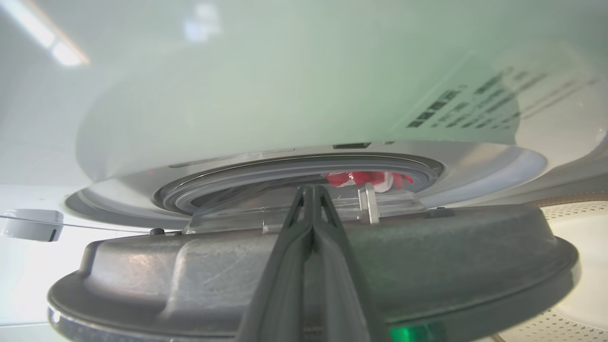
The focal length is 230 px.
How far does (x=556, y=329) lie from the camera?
1.111ft
